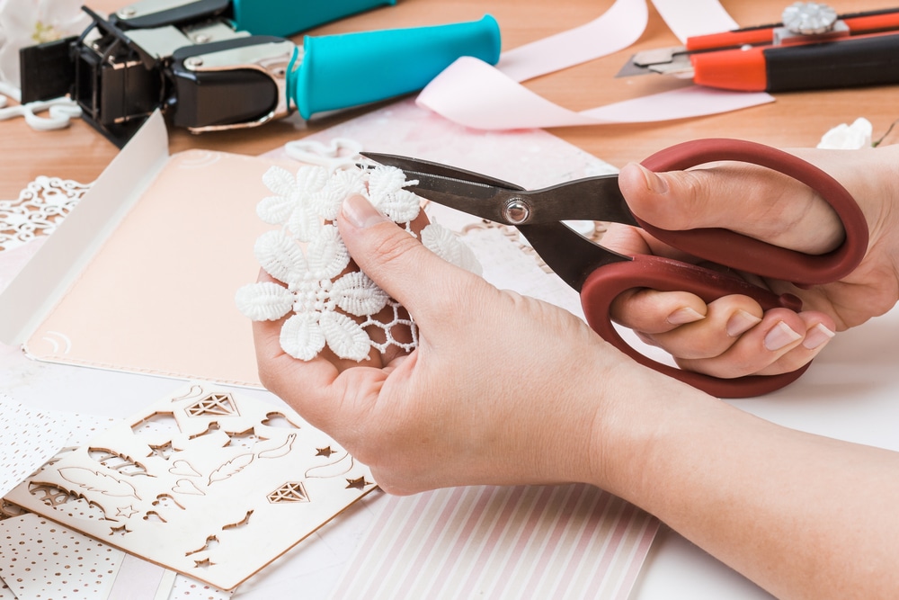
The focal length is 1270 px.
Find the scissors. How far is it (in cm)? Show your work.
Pixel: (645, 268)
Endpoints: (361, 153), (850, 272)
Size in pixels = sqrt((850 - 361)**2 + (272 - 153)**2) = 503 px
Real size ~ 18.2 cm
Distance = focal length * real size / size in pixels = 1270 * 18.2 / 503 = 46.0 cm
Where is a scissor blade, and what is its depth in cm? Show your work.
Pixel: (504, 192)
Endpoints: (364, 155), (631, 214)
Size in pixels = sqrt((631 - 364)**2 + (214 - 155)**2) = 273 px
Real size ~ 9.8 cm
Distance = focal length * real size / size in pixels = 1270 * 9.8 / 273 = 45.6 cm
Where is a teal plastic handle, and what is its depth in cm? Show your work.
Pixel: (383, 63)
Endpoints: (288, 86), (498, 34)
Size in pixels = sqrt((498 - 288)**2 + (86 - 34)**2) = 216 px
Real size ~ 11.8 cm
Distance = focal length * real size / size in pixels = 1270 * 11.8 / 216 = 69.4 cm
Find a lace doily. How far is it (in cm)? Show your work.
Pixel: (328, 261)
Endpoints: (312, 358), (351, 165)
Size in pixels = sqrt((351 - 312)**2 + (358 - 165)**2) = 197 px
Real size ~ 6.8 cm
Distance = focal length * real size / size in pixels = 1270 * 6.8 / 197 = 43.8 cm
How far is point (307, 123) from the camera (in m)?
0.698
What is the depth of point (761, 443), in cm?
40.5
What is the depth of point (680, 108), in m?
0.688
